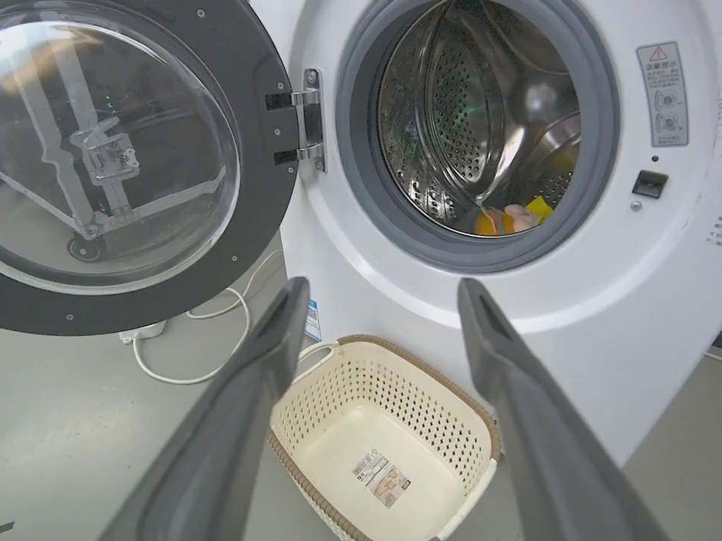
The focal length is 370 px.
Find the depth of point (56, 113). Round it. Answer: Roughly 34 centimetres.
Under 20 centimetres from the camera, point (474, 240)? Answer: No.
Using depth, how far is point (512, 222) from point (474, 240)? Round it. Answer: Roughly 18 centimetres.
